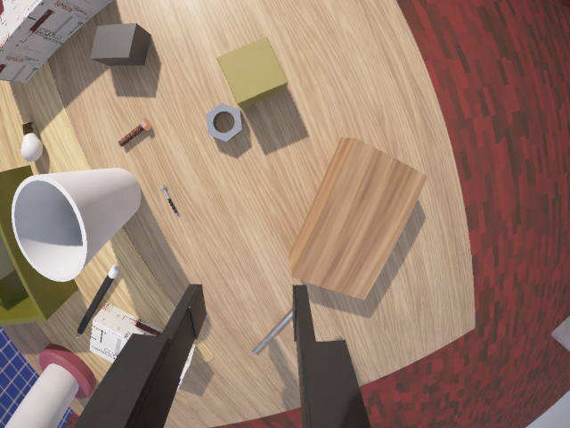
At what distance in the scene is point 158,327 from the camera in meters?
0.258

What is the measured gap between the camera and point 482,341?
4.416ft

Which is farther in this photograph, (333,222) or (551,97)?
(551,97)

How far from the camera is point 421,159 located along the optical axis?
0.229 meters

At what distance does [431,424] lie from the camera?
1.585 meters

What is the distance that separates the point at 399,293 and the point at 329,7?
0.896 feet

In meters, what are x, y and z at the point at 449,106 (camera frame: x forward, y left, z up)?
(0.961, -0.663, 0.433)

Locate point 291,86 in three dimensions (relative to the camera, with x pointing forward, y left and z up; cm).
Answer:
(20.6, -0.5, 9.9)

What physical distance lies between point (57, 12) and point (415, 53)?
0.303 metres

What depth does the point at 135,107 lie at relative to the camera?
0.660 feet

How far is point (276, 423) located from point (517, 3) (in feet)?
8.906

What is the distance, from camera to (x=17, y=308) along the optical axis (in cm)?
20.6

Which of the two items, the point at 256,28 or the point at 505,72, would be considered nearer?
the point at 256,28

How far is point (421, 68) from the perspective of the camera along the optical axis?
0.676 feet

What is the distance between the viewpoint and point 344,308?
0.265m

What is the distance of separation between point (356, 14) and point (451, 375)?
78.27 inches

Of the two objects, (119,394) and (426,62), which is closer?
(119,394)
